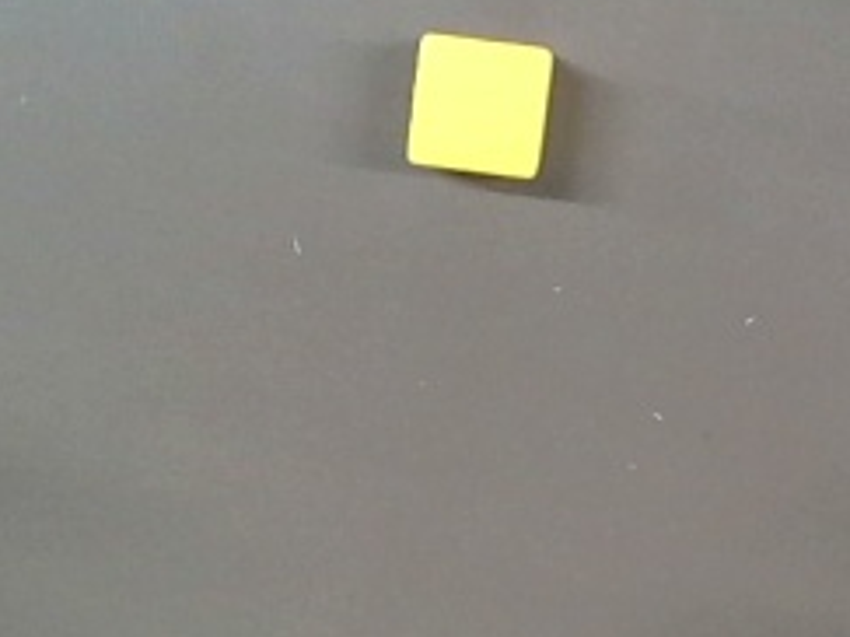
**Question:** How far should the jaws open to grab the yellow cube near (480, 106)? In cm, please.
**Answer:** Approx. 5.0 cm

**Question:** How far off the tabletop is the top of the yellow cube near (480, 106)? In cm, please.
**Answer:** Approx. 5.2 cm

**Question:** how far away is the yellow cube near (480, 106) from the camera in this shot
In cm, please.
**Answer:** Approx. 51.1 cm

